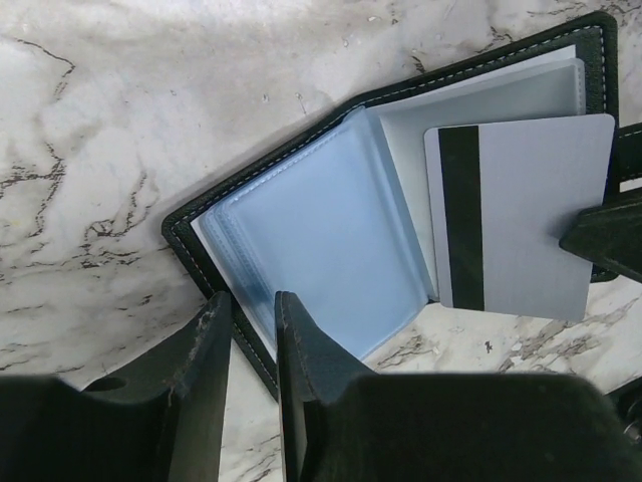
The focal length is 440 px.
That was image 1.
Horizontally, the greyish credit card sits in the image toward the right.
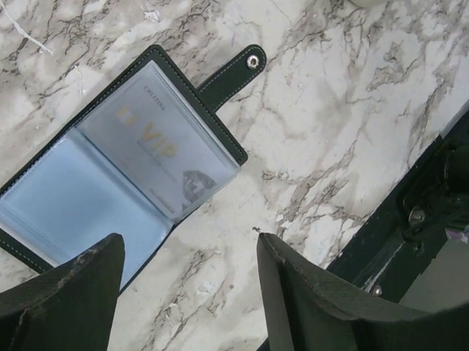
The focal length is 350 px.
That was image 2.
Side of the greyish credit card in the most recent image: left.
